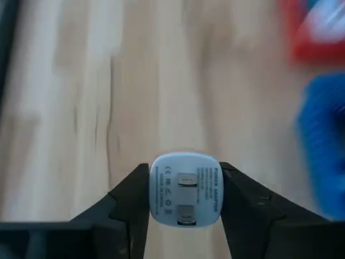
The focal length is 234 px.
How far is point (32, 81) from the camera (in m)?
0.268
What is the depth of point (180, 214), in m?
0.088
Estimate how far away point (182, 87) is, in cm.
24.5
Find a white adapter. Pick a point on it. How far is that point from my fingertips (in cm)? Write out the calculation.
Where the fingertips would meet: at (183, 172), depth: about 11.0 cm
White adapter: at (186, 188), depth: about 8.9 cm
Forward = object depth - fingertip depth = 8.9 - 11.0 = -2.1 cm
Right of the fingertips: about -0.1 cm
Down from the fingertips: about 0.3 cm
Distance = sqrt(forward^2 + right^2 + down^2) = sqrt((-2.1)^2 + (-0.1)^2 + 0.3^2) = 2.1 cm
